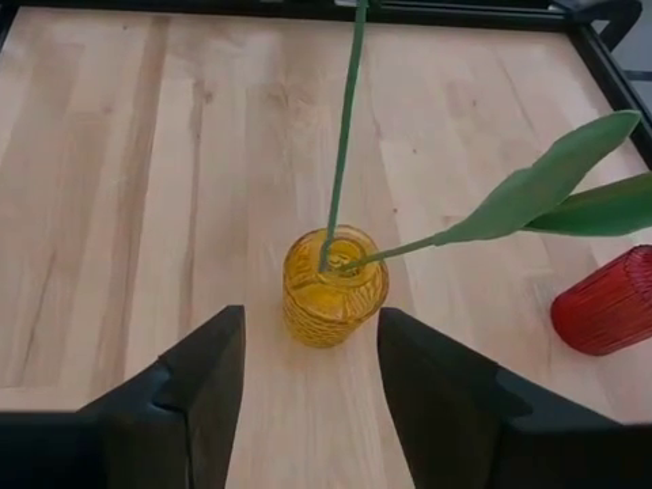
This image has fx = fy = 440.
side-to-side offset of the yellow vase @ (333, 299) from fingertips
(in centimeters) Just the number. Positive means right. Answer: 2.6
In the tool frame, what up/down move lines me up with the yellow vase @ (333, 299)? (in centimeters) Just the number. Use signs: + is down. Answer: 7.2
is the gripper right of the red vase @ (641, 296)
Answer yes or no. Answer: no
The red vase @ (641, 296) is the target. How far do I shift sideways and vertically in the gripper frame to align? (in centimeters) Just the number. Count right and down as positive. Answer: (24.1, 8.1)
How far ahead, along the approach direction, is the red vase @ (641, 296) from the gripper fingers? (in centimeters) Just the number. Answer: 17.2
